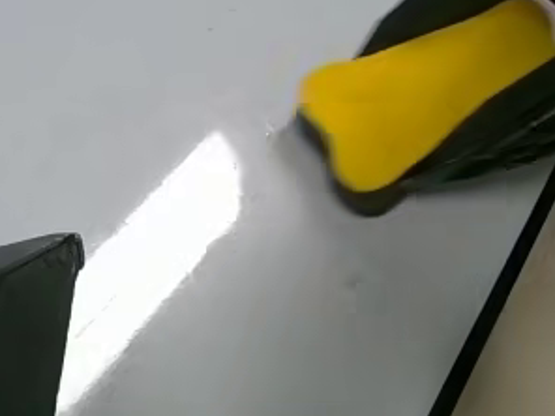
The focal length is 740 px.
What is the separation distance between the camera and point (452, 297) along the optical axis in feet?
0.584

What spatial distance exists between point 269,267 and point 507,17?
0.291 feet

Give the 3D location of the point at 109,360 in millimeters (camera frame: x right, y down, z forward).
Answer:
(-33, 30, 146)

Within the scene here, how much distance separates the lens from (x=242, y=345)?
156 millimetres

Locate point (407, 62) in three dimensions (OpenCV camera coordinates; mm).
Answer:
(32, -36, 184)

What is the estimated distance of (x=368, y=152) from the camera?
0.176 m

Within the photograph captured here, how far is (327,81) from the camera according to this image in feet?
0.596

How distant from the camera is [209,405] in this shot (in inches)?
5.80

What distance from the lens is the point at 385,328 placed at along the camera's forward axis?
6.62 inches

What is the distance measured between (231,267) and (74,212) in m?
0.036

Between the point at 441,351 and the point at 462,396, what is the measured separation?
0.035 feet

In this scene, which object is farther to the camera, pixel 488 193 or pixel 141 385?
pixel 488 193

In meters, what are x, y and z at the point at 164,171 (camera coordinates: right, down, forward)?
(-0.026, -0.008, 0.171)

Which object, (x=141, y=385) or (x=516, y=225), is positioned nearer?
(x=141, y=385)

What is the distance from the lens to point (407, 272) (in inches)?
6.99

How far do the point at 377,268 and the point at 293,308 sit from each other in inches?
0.96

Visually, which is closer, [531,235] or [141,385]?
[141,385]

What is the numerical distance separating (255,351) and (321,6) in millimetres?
107

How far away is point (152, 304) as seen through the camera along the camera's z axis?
0.506ft

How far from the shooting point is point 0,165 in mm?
157
